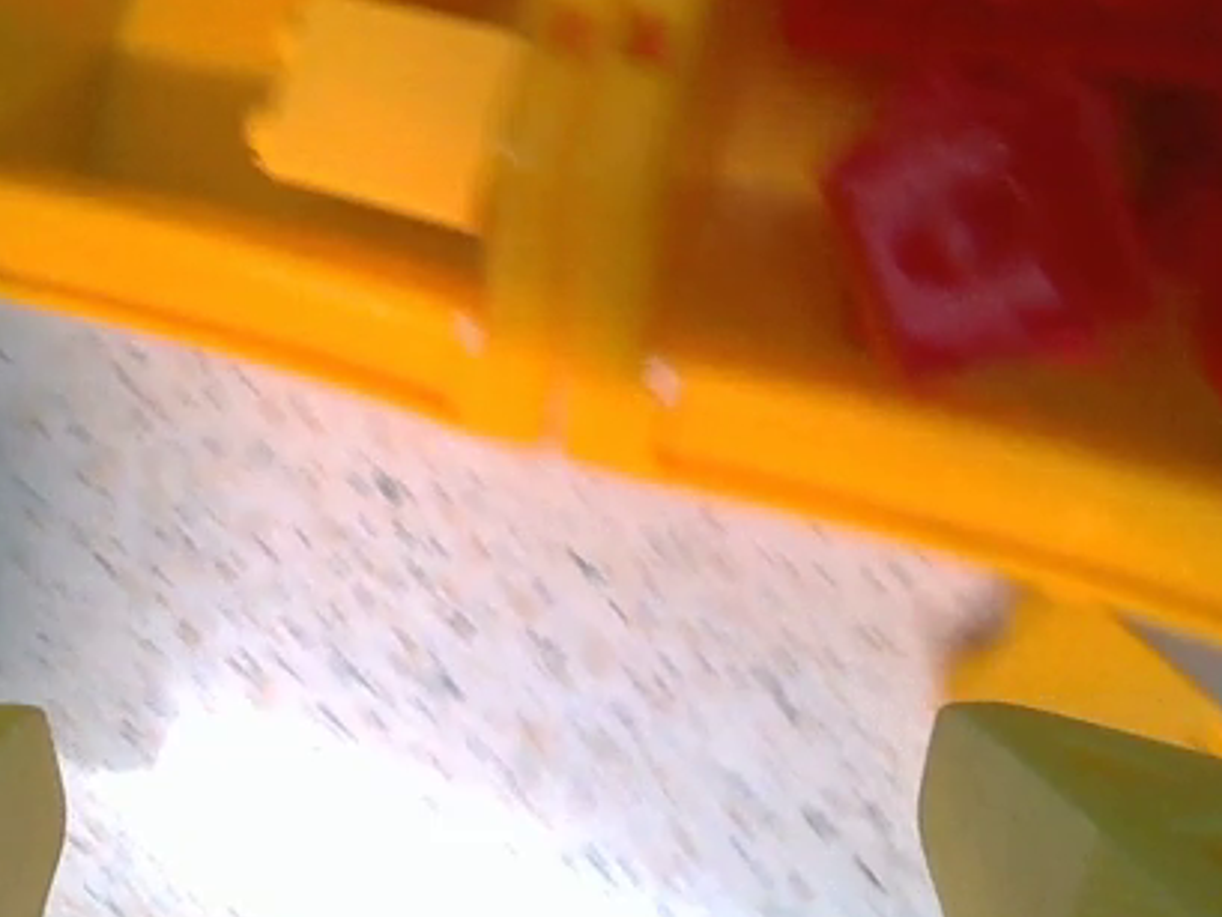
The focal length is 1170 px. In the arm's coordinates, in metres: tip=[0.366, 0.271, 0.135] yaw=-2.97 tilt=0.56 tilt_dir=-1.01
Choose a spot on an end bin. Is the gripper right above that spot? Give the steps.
End bin: pixel (1068, 464)
Going straight down, the gripper lands at: (641, 554)
Error right in the image ≈ 0.061 m
Error up in the image ≈ 0.019 m
Image right, in the arm's axes = (cos(yaw), sin(yaw)) = (cos(-2.97), sin(-2.97)) = (-0.985, -0.171)
Image up, in the arm's axes = (-sin(yaw), cos(yaw)) = (0.171, -0.985)
Move = error right × image right + error up × image up = 0.061 × (-0.985, -0.171) + 0.019 × (0.171, -0.985) = (-0.057, -0.029) m
Target = tip + move = (0.366, 0.271) + (-0.057, -0.029) = (0.309, 0.242) m
Distance to move = √((-0.057)² + (-0.029)²) = 0.064 m
Lined up (within 0.02 m)? 0.064 ≥ 0.02, so no
